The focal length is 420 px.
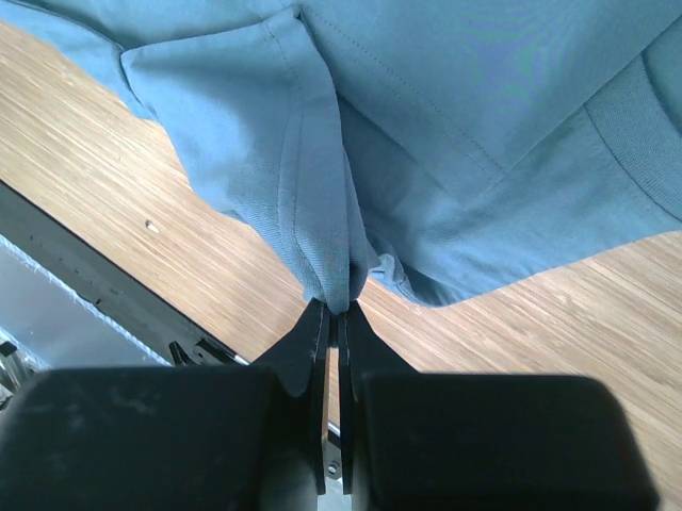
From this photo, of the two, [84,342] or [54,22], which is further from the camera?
[84,342]

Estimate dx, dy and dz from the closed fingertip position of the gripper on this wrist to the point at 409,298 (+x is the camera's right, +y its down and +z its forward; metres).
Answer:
(0.042, 0.008, 0.095)

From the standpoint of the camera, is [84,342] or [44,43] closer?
[44,43]

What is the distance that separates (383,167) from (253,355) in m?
0.257

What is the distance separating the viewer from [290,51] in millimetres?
203

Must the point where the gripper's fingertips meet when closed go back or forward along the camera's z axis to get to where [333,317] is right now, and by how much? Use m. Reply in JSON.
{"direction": "back", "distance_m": 0.027}

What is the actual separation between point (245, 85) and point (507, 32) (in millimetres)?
121

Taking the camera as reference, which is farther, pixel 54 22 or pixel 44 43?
pixel 44 43

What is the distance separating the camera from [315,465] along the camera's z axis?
0.068 m

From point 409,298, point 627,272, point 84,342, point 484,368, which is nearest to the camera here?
point 627,272

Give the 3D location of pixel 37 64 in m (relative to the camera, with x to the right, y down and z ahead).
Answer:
(-0.232, -0.146, 0.315)

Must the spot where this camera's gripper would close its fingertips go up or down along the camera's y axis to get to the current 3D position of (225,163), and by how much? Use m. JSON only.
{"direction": "up", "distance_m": 0.061}

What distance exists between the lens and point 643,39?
0.471 ft

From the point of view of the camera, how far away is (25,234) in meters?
0.495

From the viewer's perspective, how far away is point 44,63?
1.022ft

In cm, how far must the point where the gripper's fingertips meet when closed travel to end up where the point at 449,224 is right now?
9.1

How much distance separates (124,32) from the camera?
0.252 meters

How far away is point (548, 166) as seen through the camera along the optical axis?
17.9cm

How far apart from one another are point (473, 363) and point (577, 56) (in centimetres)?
18.7

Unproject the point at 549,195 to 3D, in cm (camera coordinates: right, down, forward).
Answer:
(9.0, -2.6, 18.1)

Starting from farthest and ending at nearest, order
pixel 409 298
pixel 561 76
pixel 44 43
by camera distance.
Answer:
pixel 44 43 → pixel 409 298 → pixel 561 76

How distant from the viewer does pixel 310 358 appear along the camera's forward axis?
0.088m

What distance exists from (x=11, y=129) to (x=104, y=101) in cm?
16.1

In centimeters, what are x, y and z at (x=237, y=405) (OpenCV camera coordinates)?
(-0.8, 1.2, 3.3)

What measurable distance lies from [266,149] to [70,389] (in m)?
0.159

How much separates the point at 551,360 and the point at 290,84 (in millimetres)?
210

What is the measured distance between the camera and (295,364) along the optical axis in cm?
8.5
